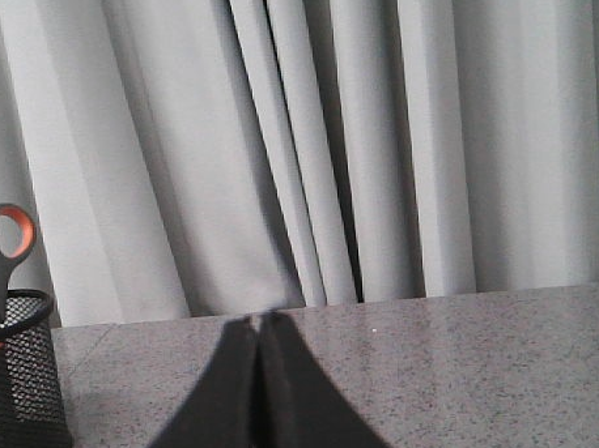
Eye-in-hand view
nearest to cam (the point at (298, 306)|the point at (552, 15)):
The point at (552, 15).
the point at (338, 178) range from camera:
0.617 m.
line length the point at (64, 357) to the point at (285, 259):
0.223 m.
